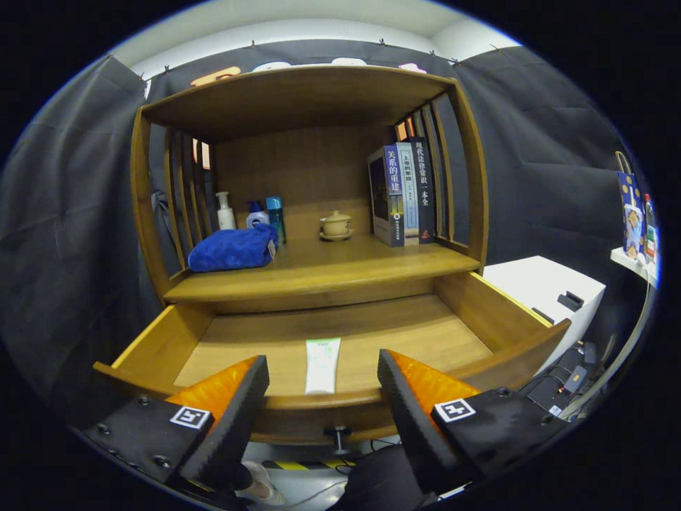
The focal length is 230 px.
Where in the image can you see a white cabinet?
(545,287)

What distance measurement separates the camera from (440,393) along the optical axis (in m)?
0.084

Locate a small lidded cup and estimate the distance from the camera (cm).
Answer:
(335, 225), 61.3 cm

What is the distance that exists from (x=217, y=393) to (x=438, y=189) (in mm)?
563

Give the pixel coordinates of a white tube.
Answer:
(323,364)

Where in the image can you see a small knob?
(337, 432)

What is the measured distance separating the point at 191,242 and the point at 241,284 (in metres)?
0.216

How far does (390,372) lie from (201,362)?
353 millimetres

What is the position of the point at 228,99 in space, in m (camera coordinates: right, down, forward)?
(-0.212, -0.363, 0.319)

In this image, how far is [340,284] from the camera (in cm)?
34.9

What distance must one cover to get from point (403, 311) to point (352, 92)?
536 millimetres

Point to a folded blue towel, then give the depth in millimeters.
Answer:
(234, 248), 431 millimeters

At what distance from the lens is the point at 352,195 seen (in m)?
0.706

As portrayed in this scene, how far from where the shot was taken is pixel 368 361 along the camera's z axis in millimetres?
314

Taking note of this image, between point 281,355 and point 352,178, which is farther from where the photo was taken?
point 352,178

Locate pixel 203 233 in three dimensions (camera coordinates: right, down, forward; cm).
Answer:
(-35.8, -7.0, 53.7)

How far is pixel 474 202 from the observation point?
0.363 meters

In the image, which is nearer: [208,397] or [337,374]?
[208,397]

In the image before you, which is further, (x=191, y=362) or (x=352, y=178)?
(x=352, y=178)

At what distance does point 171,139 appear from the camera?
353 mm

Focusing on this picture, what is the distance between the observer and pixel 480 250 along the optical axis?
1.210 feet

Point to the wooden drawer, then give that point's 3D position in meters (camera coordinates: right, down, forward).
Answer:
(472, 305), at (0.236, 0.098, 0.358)

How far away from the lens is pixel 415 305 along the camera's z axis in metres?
0.461
